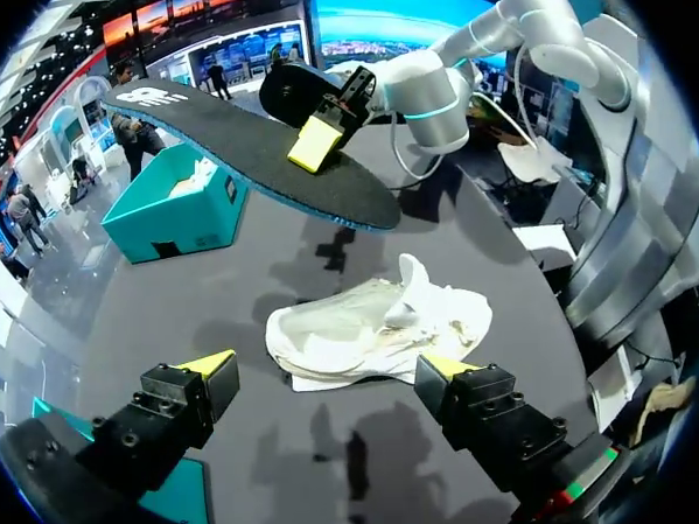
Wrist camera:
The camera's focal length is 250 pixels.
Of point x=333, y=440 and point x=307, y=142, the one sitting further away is point x=333, y=440.
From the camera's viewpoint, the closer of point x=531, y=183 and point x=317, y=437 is point x=317, y=437.
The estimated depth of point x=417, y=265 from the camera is 20.6 centimeters.
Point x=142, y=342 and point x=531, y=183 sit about 218.1 centimeters from each other.
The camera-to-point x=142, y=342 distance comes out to 30.8 centimeters.
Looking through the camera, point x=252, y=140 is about 13.4 centimeters away.
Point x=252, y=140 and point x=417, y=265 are 16.0 centimeters apart.
